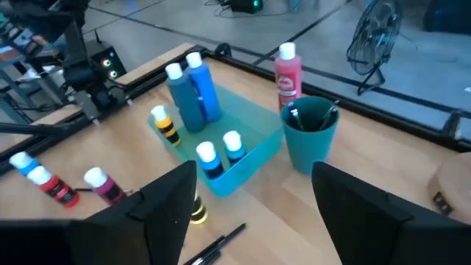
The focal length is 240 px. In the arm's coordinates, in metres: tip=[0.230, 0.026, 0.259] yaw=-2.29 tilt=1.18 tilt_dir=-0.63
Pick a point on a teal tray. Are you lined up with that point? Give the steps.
Teal tray: at (247, 118)
Going straight down, the gripper lands: below the picture
Error right in the picture ≈ -0.040 m
Error up in the picture ≈ 0.351 m
Picture right, in the arm's axes = (cos(yaw), sin(yaw)) = (cos(-2.29), sin(-2.29)) = (-0.659, -0.752)
Picture up, in the arm's axes = (-sin(yaw), cos(yaw)) = (0.752, -0.659)
Move = error right * picture right + error up * picture up = -0.040 * (-0.659, -0.752) + 0.351 * (0.752, -0.659) = (0.290, -0.201) m
Goal = tip + move = (0.230, 0.026) + (0.290, -0.201) = (0.520, -0.175) m
Length of the move = sqrt(0.290^2 + (-0.201)^2) = 0.353 m
Lined up (within 0.02 m)? 0.353 >= 0.02, so no
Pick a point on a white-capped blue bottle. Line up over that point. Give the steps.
White-capped blue bottle: at (236, 151)
Going straight down, the gripper lands: below the picture
Error right in the picture ≈ -0.054 m
Error up in the picture ≈ 0.200 m
Picture right, in the arm's axes = (cos(yaw), sin(yaw)) = (cos(-2.29), sin(-2.29)) = (-0.659, -0.752)
Picture up, in the arm's axes = (-sin(yaw), cos(yaw)) = (0.752, -0.659)
Move = error right * picture right + error up * picture up = -0.054 * (-0.659, -0.752) + 0.200 * (0.752, -0.659) = (0.186, -0.091) m
Goal = tip + move = (0.230, 0.026) + (0.186, -0.091) = (0.416, -0.065) m
Length of the move = sqrt(0.186^2 + (-0.091)^2) = 0.207 m
Lined up before moving (within 0.02 m)? 0.207 >= 0.02, so no
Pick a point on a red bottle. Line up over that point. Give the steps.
Red bottle: at (288, 59)
Going straight down, the gripper lands: below the picture
Error right in the picture ≈ 0.062 m
Error up in the picture ≈ 0.352 m
Picture right, in the arm's axes = (cos(yaw), sin(yaw)) = (cos(-2.29), sin(-2.29)) = (-0.659, -0.752)
Picture up, in the arm's axes = (-sin(yaw), cos(yaw)) = (0.752, -0.659)
Move = error right * picture right + error up * picture up = 0.062 * (-0.659, -0.752) + 0.352 * (0.752, -0.659) = (0.224, -0.279) m
Goal = tip + move = (0.230, 0.026) + (0.224, -0.279) = (0.454, -0.253) m
Length of the move = sqrt(0.224^2 + (-0.279)^2) = 0.358 m
Lined up before moving (within 0.02 m)? 0.358 >= 0.02, so no
